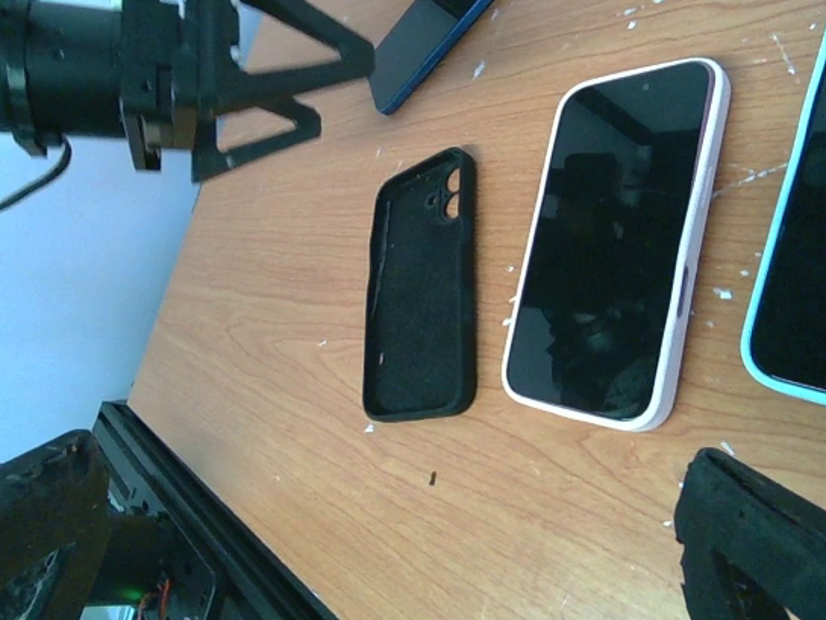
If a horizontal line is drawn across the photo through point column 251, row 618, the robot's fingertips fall above it.
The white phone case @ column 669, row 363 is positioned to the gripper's right.
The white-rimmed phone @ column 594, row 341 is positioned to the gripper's right.
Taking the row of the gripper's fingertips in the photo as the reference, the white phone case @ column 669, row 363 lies above it.
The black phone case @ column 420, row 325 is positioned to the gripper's right.
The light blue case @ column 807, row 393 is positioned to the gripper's right.
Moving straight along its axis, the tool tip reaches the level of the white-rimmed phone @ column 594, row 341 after 4.9in.
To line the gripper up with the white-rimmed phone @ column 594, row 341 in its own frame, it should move 3.1in right and 2.5in down.
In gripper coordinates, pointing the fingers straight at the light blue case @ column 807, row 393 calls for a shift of 4.9in right and 1.7in down.
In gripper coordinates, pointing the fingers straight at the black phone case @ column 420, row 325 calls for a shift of 0.5in right and 4.2in down.
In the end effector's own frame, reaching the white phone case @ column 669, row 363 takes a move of 3.8in right, 2.2in down and 4.0in forward.
